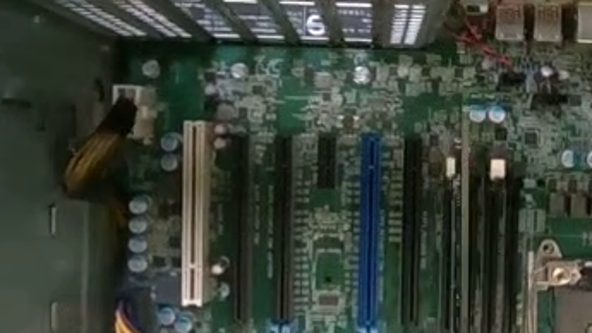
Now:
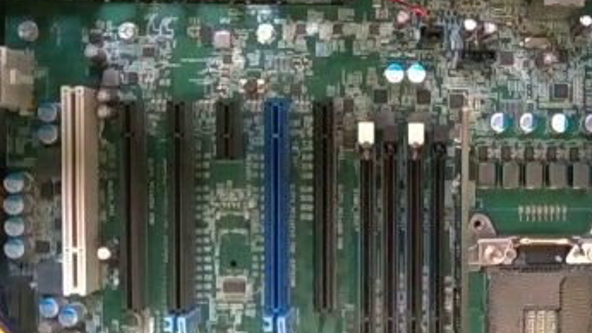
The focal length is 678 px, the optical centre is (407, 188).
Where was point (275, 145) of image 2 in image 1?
[370, 175]
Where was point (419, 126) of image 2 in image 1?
[501, 162]
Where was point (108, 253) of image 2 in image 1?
[221, 269]
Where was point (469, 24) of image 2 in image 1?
[545, 71]
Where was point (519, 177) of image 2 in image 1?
[585, 207]
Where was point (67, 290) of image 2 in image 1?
[185, 301]
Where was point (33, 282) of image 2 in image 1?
[152, 293]
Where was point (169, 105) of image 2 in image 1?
[276, 138]
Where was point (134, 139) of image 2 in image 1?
[246, 168]
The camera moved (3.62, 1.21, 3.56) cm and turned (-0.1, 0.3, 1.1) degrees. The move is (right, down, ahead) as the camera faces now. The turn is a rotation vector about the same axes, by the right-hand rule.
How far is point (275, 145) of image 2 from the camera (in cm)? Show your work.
Same point in image 1: (370, 175)
Lens distortion: small
Without the rotation = (370, 175) rotated by (0.1, -0.3, -1.1) degrees = (366, 175)
Shift in x = 366 - 275 = 91 px
Pixels from centre = 366 - 407 = -41 px
Depth = (focal length · move right - pixels from centre · move ahead) / shift = (678 · 3.62 - (-41) · 3.56) / 91 = (2454.36 - (-145.96)) / 91 = 2600.32 / 91 = 28.6 cm
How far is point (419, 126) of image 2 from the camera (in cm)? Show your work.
Same point in image 1: (501, 162)
Lens distortion: small
Without the rotation = (501, 162) rotated by (0.1, -0.3, -1.1) degrees = (497, 159)
Shift in x = 497 - 419 = 78 px
Pixels from centre = 497 - 407 = 90 px
Depth = (focal length · move right - pixels from centre · move ahead) / shift = (678 · 3.62 - 90 · 3.56) / 78 = (2454.36 - 320.4) / 78 = 2133.96 / 78 = 27.4 cm
